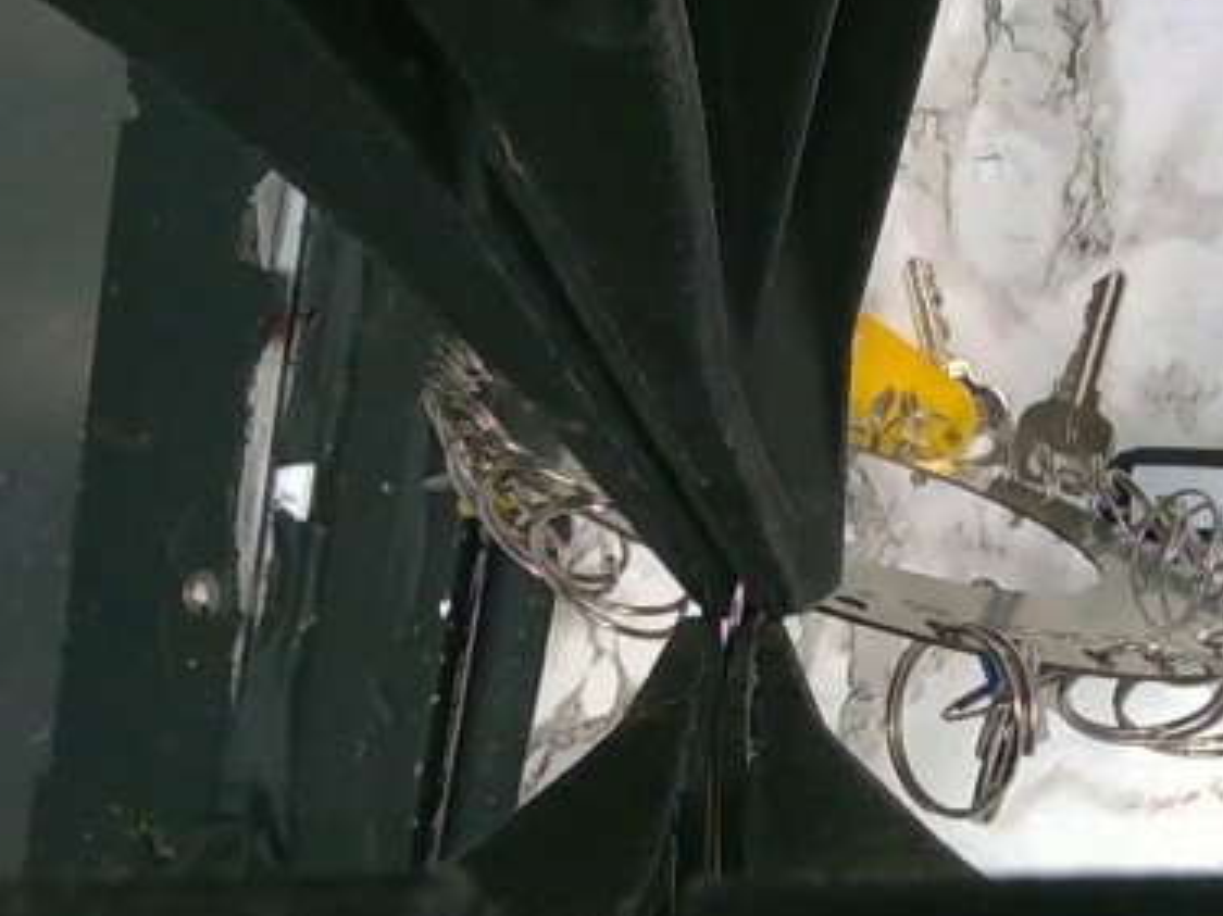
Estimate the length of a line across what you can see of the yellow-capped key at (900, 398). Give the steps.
True size: about 2.5 cm
Edge pixels: (866, 442), (930, 360)
Size in the image = sqrt((930 - 866)^2 + (442 - 360)^2) = 104 px
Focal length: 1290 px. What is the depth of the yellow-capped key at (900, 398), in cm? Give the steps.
Depth = focal length * true size / size in the image = 1290 * 2.5 / 104 = 31.0 cm
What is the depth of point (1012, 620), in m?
0.299
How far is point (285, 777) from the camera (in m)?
0.366
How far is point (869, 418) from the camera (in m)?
0.305
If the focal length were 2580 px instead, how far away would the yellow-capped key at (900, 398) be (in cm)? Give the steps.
Depth = focal length * true size / size in the image = 2580 * 2.5 / 104 = 62.0 cm
